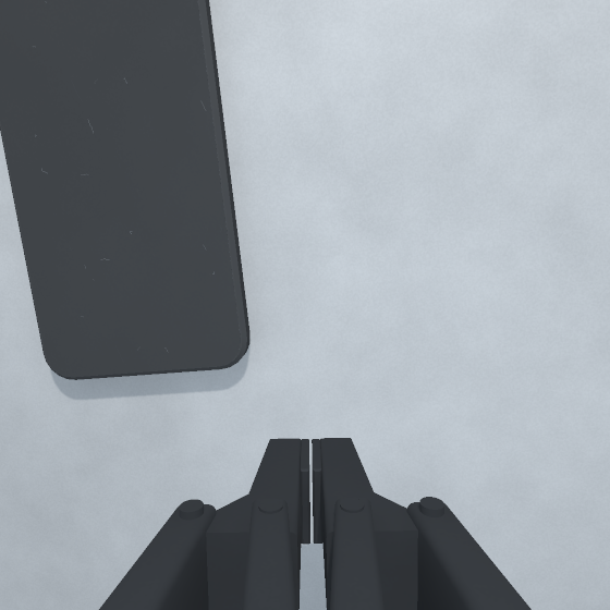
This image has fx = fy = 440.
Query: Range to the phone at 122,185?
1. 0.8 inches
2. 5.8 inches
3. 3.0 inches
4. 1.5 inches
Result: 2. 5.8 inches
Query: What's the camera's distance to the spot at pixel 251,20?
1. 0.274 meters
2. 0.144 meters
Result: 2. 0.144 meters
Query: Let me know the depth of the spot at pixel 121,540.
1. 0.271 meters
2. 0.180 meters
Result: 2. 0.180 meters
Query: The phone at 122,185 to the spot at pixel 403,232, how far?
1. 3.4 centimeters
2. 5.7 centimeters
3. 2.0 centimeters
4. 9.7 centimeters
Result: 4. 9.7 centimeters
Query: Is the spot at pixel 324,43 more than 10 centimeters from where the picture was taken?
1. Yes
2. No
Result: 1. Yes
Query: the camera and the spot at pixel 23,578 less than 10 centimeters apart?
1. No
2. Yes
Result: 1. No
